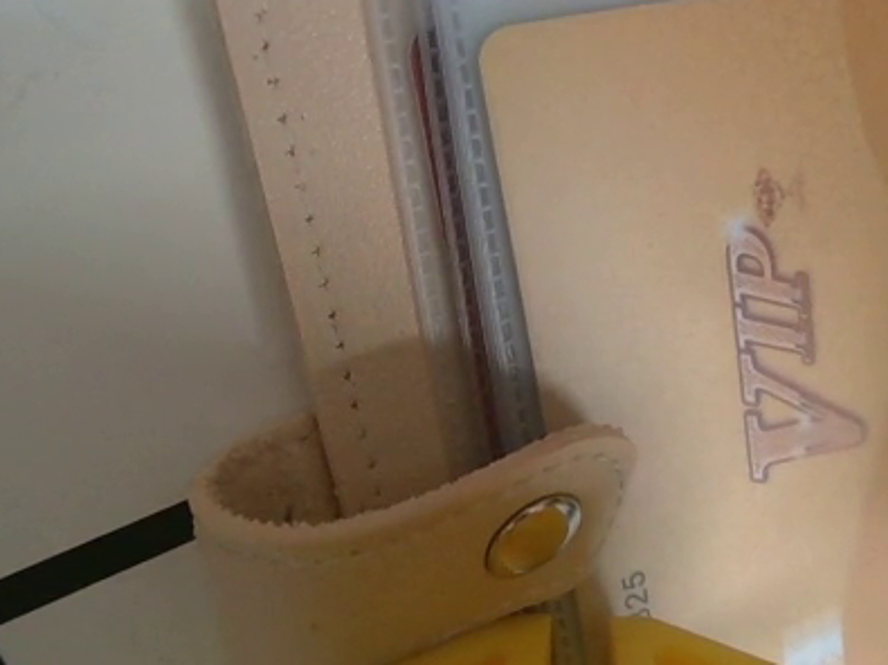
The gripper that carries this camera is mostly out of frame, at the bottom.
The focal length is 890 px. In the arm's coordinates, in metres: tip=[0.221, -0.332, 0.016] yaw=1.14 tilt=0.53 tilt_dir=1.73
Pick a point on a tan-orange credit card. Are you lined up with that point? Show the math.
Tan-orange credit card: pixel (736, 165)
Where the gripper would land: (582, 656)
Gap right in the picture: about 0.015 m
Gap up in the picture: about 0.051 m
Picture right, in the arm's axes = (cos(yaw), sin(yaw)) = (cos(1.14), sin(1.14)) = (0.418, 0.909)
Picture up, in the arm's axes = (-sin(yaw), cos(yaw)) = (-0.909, 0.418)
Move = gap right * picture right + gap up * picture up = 0.015 * (0.418, 0.909) + 0.051 * (-0.909, 0.418) = (-0.040, 0.035) m
Target = tip + move = (0.221, -0.332) + (-0.040, 0.035) = (0.181, -0.297) m
Distance to move = sqrt((-0.040)^2 + 0.035^2) = 0.053 m
Lined up (within 0.02 m)? 0.053 >= 0.02, so no
